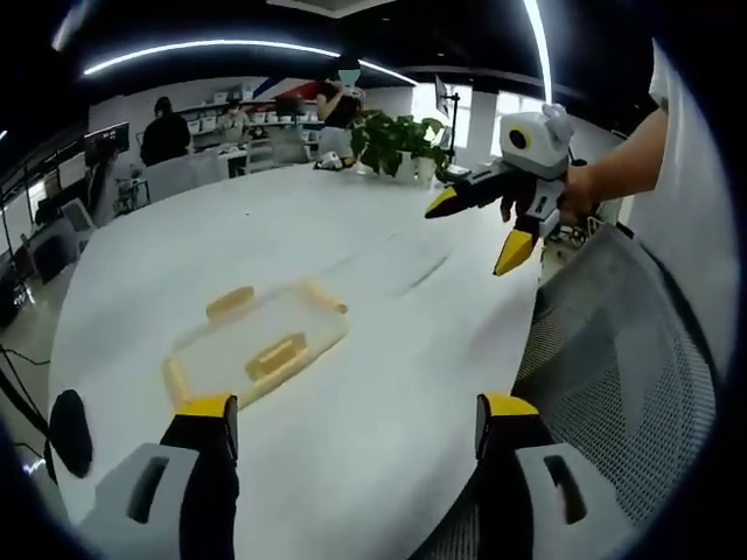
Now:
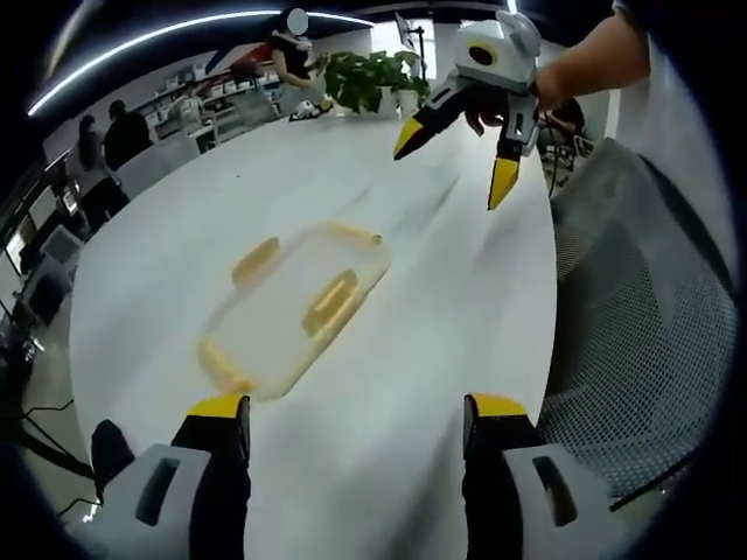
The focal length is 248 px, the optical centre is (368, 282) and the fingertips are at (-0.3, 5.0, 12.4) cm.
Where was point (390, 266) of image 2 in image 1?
[346, 335]
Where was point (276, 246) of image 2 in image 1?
[250, 294]
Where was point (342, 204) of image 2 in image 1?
[326, 266]
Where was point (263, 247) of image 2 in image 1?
[238, 293]
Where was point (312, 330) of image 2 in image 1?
[254, 377]
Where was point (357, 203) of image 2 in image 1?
[339, 268]
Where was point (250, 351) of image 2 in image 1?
[203, 379]
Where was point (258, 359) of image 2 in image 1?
[207, 387]
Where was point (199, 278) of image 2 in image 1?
[182, 301]
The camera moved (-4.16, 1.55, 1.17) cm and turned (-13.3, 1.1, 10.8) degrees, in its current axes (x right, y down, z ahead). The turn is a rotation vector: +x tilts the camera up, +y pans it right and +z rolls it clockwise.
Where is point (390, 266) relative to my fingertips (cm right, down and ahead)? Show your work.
Same point in image 1: (346, 335)
Lens distortion: small
Without the rotation = (346, 335) rotated by (13.3, -1.1, -10.8) degrees = (347, 281)
Disparity in x = 347 - 390 = -43 px
Pixels from centre = 347 - 368 = -21 px
Depth = (focal length * move right - pixels from centre * move ahead) / disparity = (248 * (-4.16) - (-21) * 1.17) / (-43) = (-1031.68 - (-24.57)) / (-43) = -1007.11 / (-43) = 23.4 cm
Right of the camera = (x - centre x) * depth / focal length = (390 - 368) * 23.4 / 248 = 2.1 cm
Down from the camera = (y - centre y) * depth / focal length = (266 - 282) * 23.4 / 248 = -1.5 cm
Offset = (right, down, depth) - fingertips = (2.1, -1.5, 23.4) - (-0.3, 5.0, 12.4) = (2.4, -6.5, 11.0) cm
Would closing now pinch that exact spot? no
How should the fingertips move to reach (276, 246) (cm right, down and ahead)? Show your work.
Same point in image 1: (250, 294)
Lens distortion: too large to triangulate
Depth by eye ≈ 23.4 cm
Right of the camera ≈ -9.2 cm
Down from the camera ≈ -3.6 cm
Offset = (right, down, depth) - fingertips = (-9.2, -3.6, 23.4) - (-0.3, 5.0, 12.4) = (-8.9, -8.6, 11.0) cm
Would closing now pinch that exact spot? no
